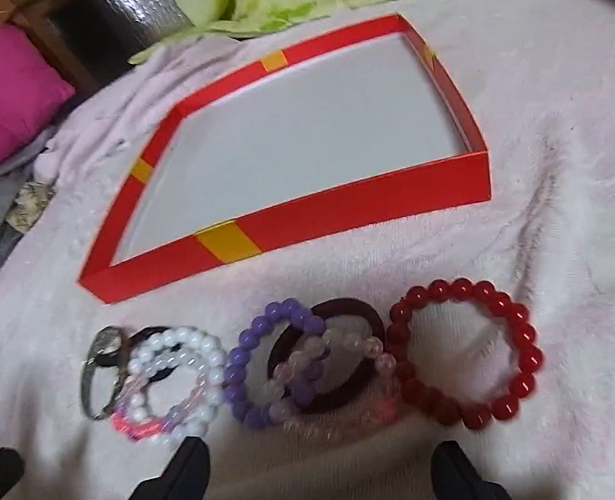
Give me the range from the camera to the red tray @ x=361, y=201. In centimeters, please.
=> about 18.4 cm
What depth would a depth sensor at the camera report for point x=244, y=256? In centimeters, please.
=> about 21.7 cm
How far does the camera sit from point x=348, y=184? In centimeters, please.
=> about 17.7 cm
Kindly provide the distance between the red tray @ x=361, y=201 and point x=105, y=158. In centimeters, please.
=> about 60.9 cm
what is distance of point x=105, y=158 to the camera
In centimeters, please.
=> about 62.4 cm
